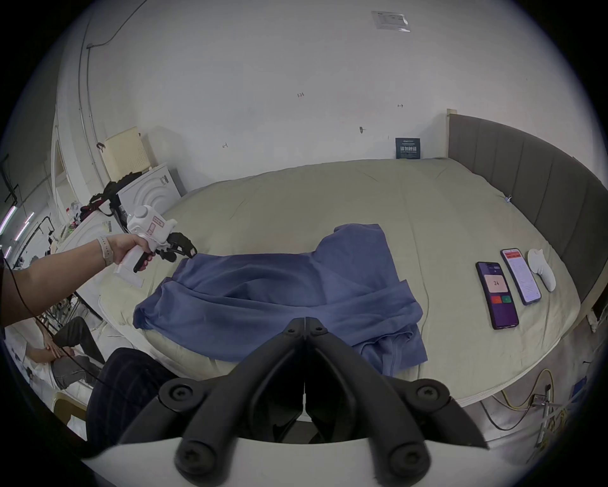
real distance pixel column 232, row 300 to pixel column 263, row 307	72 mm
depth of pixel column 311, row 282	346 mm
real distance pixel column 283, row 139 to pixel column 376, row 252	1056 mm
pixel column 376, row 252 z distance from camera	360 mm
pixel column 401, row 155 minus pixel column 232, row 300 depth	655 mm
